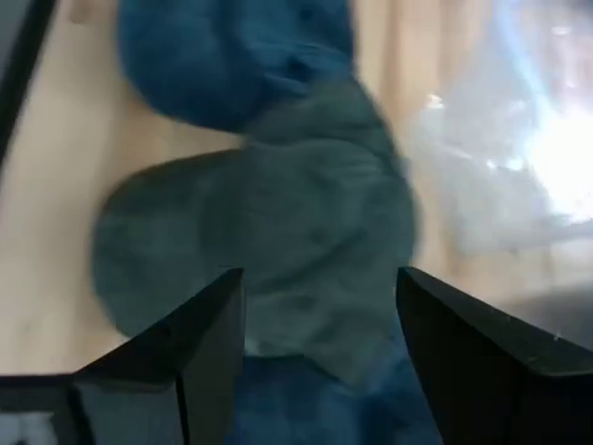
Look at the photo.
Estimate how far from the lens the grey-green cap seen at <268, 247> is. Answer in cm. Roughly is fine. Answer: 24cm.
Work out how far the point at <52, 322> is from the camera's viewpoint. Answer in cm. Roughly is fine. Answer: 27cm.
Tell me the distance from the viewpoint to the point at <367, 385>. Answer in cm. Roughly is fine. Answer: 27cm.
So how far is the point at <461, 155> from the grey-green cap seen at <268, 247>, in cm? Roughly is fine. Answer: 27cm.
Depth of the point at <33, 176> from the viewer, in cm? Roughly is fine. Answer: 29cm.
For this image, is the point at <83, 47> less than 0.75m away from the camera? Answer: Yes.
